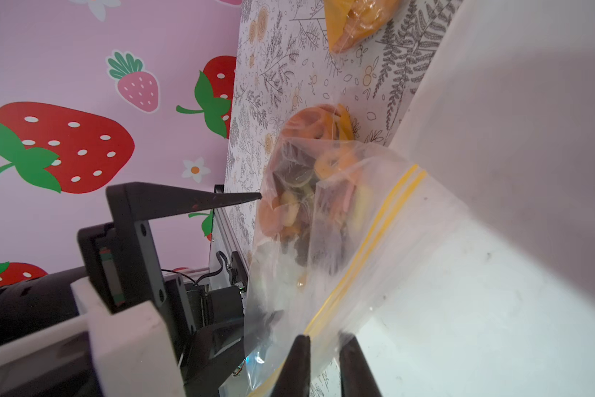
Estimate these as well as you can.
[request] how far to strafe and how far to raise or lower to aim at the ziploc bag at (354,18)
I need it in cm. Positive means right and down.
[reply] 2.0, -12.3
[request] Find the depth of the ziploc bag at (354,18). I need it in cm.
[reply] 16.2
